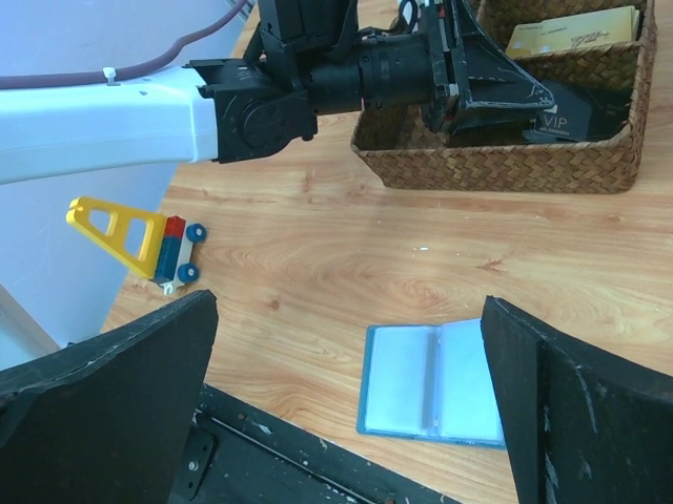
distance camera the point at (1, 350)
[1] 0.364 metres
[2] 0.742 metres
1
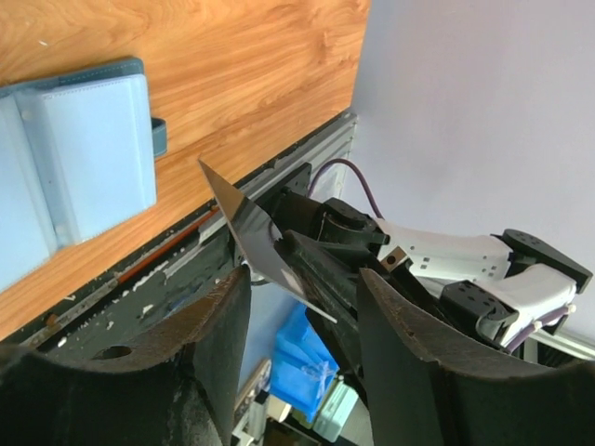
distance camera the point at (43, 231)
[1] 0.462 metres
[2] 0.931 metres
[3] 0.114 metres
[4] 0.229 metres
4
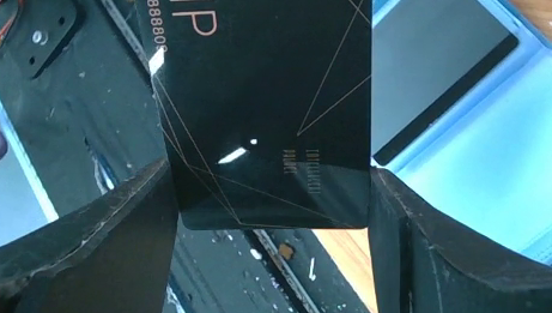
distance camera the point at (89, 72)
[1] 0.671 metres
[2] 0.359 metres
2
